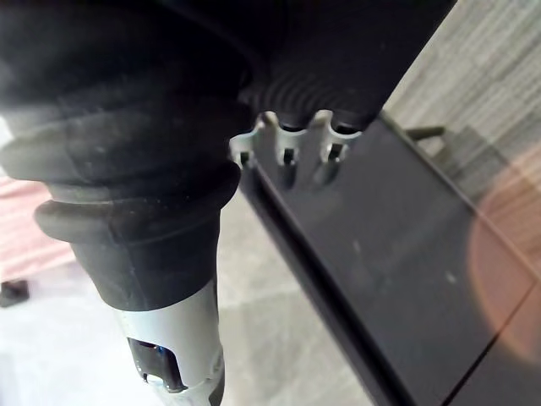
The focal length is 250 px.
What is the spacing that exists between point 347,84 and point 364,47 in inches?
0.56

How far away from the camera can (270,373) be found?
0.225 metres

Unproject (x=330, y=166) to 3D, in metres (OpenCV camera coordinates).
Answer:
(0.040, -0.029, 0.156)

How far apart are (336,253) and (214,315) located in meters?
0.257

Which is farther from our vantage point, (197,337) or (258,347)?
(258,347)

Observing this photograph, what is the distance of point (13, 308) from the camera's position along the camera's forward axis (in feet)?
1.860

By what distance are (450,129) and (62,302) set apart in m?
0.986

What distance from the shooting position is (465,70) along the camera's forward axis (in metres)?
0.526

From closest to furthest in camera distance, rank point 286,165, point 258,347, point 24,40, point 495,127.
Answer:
point 24,40
point 286,165
point 258,347
point 495,127

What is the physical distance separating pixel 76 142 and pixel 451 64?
2.377ft

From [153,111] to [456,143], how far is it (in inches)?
28.42

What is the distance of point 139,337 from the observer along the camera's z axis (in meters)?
0.067

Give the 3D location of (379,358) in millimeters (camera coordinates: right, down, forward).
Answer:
(116, 147, 260)

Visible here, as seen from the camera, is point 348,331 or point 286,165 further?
point 348,331

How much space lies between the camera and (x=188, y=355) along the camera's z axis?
2.91 inches

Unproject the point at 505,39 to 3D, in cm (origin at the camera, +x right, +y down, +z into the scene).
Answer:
(44.4, -32.1, 45.9)

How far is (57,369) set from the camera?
0.536 metres

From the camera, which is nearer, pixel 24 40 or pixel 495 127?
pixel 24 40

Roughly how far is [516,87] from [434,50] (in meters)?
0.180

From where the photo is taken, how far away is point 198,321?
7.1 cm

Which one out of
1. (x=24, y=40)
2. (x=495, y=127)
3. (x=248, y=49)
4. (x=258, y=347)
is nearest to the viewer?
(x=24, y=40)

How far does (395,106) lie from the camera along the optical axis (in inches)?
26.41

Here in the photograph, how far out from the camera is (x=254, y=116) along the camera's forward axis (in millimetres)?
91
